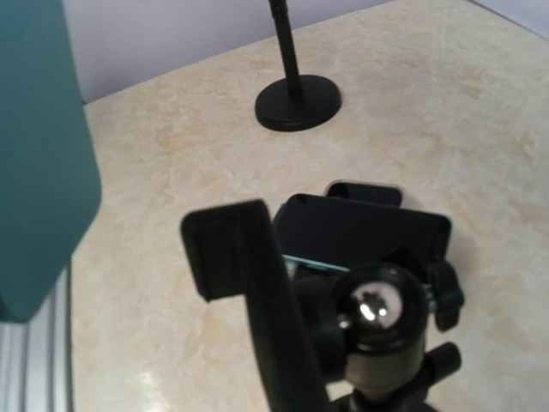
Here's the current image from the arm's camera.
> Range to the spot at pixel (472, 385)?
10.8 inches
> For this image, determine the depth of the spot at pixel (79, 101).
5.3 inches
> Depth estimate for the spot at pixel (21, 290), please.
4.0 inches
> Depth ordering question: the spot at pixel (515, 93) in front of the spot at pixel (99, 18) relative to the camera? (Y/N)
Y
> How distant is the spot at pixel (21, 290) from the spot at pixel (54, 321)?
13.2 inches
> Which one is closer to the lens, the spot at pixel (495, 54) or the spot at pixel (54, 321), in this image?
the spot at pixel (54, 321)
